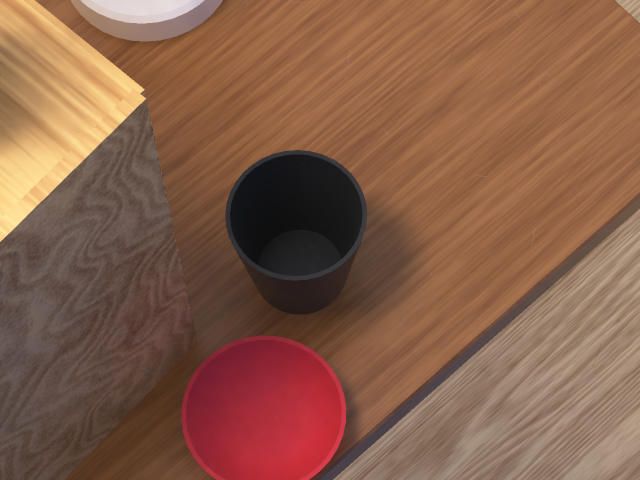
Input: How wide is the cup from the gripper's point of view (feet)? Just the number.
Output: 0.3
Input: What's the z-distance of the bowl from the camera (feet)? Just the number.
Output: 4.8
